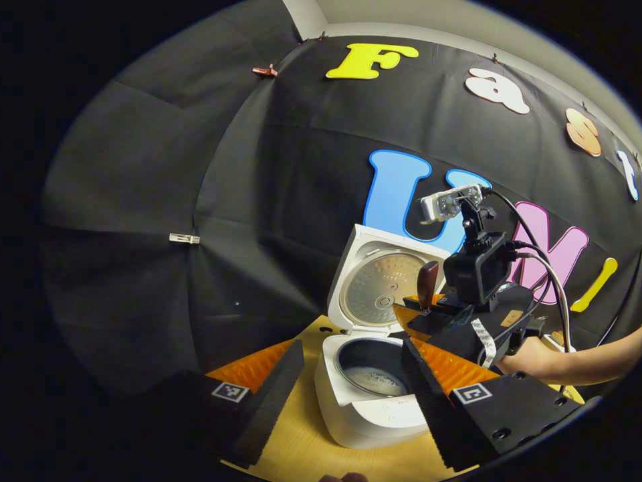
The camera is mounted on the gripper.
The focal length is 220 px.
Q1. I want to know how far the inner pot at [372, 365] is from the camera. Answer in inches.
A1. 16.7 inches

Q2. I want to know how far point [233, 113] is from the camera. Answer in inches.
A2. 21.2 inches

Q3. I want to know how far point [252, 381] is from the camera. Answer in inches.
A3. 3.3 inches

